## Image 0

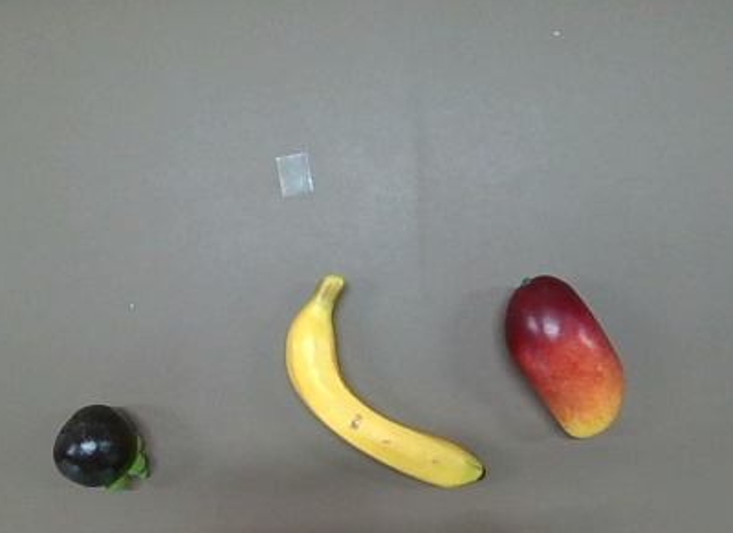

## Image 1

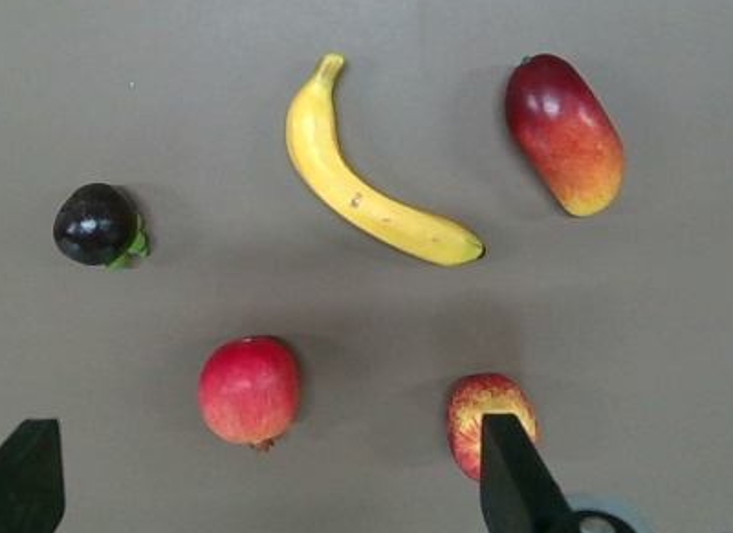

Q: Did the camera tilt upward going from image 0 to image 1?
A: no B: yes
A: A
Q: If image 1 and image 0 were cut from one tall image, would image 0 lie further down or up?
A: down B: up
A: B
